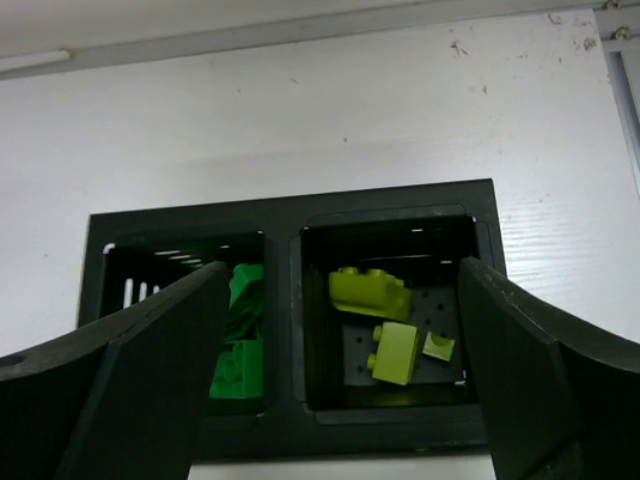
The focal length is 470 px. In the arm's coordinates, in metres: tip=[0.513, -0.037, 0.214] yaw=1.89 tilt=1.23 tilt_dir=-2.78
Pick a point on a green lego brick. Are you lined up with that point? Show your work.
Green lego brick: at (375, 292)
Going straight down, the gripper lands at: (373, 317)
Offset right in the picture ≈ 0.002 m
Offset up in the picture ≈ 0.011 m
Picture right, in the arm's axes = (cos(yaw), sin(yaw)) = (cos(1.89), sin(1.89)) = (-0.314, 0.949)
Picture up, in the arm's axes = (-sin(yaw), cos(yaw)) = (-0.949, -0.314)
Move = offset right · picture right + offset up · picture up = 0.002 · (-0.314, 0.949) + 0.011 · (-0.949, -0.314) = (-0.011, -0.002) m
Target = tip + move = (0.513, -0.037) + (-0.011, -0.002) = (0.502, -0.039) m
Distance to move = √((-0.011)² + (-0.002)²) = 0.011 m
Lined up (within 0.02 m)? 0.011 < 0.02, so yes
